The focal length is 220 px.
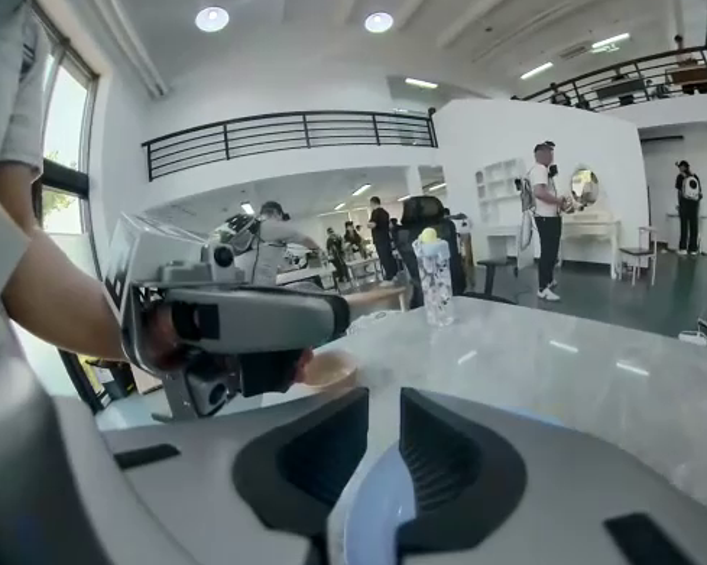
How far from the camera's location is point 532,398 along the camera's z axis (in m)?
0.228

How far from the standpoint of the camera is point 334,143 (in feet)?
12.833

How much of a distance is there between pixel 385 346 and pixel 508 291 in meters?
2.721

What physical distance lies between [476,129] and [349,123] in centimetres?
253.9

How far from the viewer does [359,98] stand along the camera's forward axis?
3871 millimetres

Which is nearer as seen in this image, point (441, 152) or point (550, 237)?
point (550, 237)

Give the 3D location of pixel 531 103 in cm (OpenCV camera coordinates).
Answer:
(267.0, -288.4, 213.7)

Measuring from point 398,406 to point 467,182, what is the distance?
15.818 ft

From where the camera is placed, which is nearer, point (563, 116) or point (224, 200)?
point (563, 116)

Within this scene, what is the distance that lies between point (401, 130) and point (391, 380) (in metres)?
5.385

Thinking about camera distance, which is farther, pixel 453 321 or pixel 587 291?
pixel 587 291

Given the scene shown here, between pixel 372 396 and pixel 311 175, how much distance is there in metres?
4.447

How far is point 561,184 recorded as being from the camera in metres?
2.217

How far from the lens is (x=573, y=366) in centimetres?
23.9

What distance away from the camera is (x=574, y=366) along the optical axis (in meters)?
0.236

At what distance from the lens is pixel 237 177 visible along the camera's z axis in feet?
11.245

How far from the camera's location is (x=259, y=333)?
119mm

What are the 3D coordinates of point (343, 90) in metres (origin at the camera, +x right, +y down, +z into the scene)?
(-0.349, -4.025, 3.739)

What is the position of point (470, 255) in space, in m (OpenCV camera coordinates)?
(2.297, -0.553, 3.892)

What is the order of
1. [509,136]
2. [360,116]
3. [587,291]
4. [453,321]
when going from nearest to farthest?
[453,321] → [587,291] → [509,136] → [360,116]

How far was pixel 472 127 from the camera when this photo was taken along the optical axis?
10.936 feet

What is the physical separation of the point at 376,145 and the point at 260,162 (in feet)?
7.460

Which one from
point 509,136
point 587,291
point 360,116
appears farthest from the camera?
point 360,116
